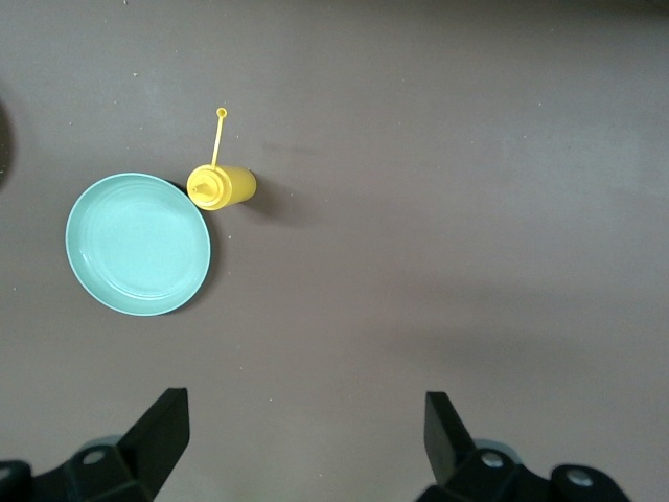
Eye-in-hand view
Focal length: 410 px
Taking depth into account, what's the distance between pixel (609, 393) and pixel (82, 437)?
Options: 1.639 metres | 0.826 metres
0.826 metres
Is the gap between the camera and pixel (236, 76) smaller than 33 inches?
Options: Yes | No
Yes
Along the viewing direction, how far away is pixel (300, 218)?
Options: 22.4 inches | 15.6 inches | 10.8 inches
22.4 inches
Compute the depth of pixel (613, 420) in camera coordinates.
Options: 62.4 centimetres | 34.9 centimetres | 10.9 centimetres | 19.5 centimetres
62.4 centimetres
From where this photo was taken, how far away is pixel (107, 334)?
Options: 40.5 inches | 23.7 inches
23.7 inches
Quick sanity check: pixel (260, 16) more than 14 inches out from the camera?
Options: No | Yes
Yes
